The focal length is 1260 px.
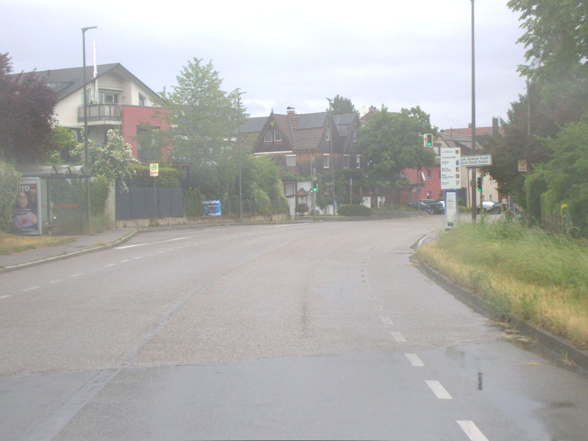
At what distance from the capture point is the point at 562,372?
1143cm

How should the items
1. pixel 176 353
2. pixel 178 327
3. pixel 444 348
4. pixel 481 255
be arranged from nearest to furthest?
1. pixel 176 353
2. pixel 444 348
3. pixel 178 327
4. pixel 481 255

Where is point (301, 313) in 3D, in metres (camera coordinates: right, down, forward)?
(0.11, 1.27, 17.31)

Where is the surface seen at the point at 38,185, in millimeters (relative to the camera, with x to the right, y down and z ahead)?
(-9043, -1245, 44507)

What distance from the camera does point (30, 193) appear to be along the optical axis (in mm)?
44172

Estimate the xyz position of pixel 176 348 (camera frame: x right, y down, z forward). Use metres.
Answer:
(-1.21, 1.31, 12.94)

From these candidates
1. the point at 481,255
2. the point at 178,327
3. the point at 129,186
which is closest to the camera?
the point at 178,327

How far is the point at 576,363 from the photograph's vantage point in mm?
12078

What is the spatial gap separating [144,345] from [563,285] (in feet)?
24.7

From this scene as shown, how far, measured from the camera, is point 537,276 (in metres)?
19.5

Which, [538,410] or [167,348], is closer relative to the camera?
[538,410]

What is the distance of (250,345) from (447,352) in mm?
2098

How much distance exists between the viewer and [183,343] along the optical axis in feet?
44.0

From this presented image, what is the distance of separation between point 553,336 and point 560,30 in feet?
51.7

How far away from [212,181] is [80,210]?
2745 centimetres

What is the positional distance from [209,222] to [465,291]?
156 feet

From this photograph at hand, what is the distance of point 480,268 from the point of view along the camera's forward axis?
77.5 ft

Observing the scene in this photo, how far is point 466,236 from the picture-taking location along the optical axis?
103 ft

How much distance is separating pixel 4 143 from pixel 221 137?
35532mm

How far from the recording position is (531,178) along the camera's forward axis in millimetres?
64652

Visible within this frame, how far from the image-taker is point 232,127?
3123 inches

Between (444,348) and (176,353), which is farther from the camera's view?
(444,348)
